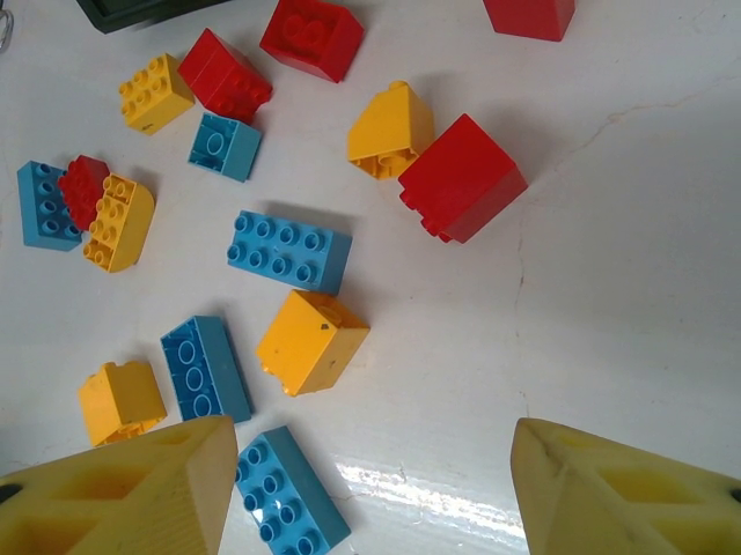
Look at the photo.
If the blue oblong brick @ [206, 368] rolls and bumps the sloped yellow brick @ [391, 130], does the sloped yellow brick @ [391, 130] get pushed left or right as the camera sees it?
Right

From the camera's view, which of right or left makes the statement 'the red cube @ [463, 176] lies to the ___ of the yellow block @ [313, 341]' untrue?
Left

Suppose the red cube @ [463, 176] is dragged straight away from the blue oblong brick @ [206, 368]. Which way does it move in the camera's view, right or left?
Right

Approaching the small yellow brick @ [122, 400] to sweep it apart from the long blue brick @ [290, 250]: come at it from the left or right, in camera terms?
Right

